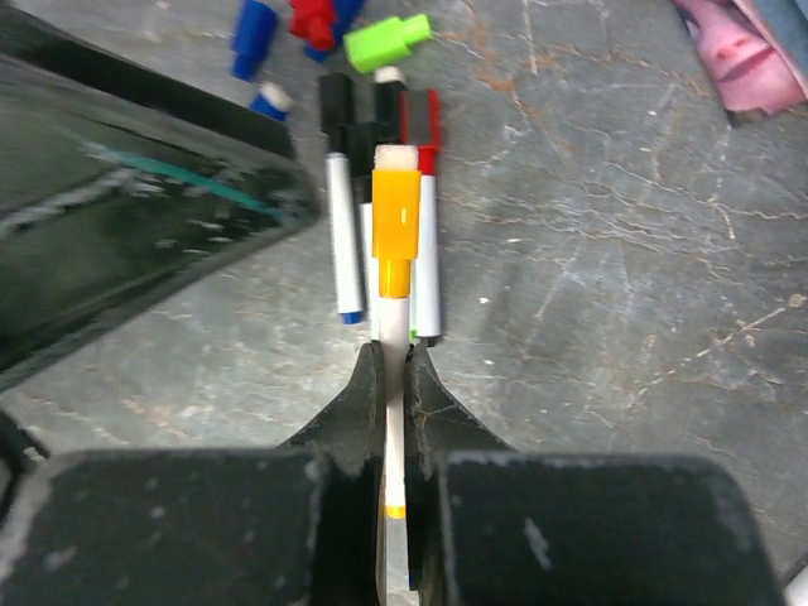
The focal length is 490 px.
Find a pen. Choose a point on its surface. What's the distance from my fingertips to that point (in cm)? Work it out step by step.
Where the fingertips would meet: pixel (397, 360), depth ≈ 14.9 cm
Pen: pixel (335, 85), depth ≈ 20.6 cm
Forward = object depth − fingertip depth = 20.6 − 14.9 = 5.7 cm
Right of the fingertips ≈ -2.7 cm
Down from the fingertips ≈ -10.9 cm
Total distance = √(forward² + right² + down²) = √(5.7² + (-2.7)² + (-10.9)²) = 12.6 cm
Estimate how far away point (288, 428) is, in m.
0.238
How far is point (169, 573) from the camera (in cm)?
3.0
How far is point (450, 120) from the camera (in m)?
0.204
